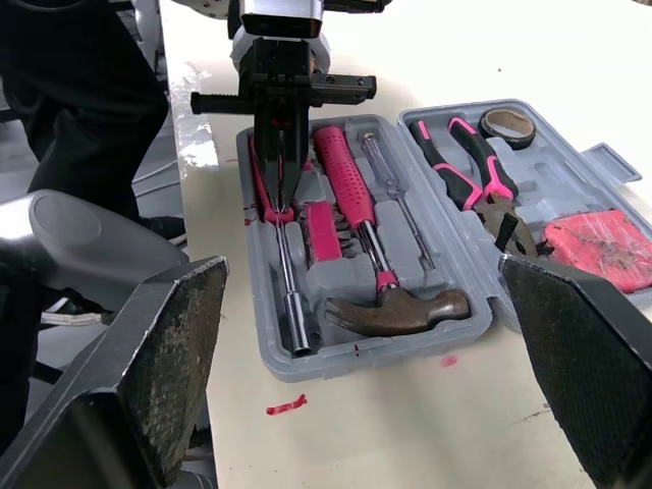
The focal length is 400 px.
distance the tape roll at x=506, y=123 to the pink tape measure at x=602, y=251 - 5.5 inches
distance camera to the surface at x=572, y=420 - 2.9 inches
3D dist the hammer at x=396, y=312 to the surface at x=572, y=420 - 5.1 inches
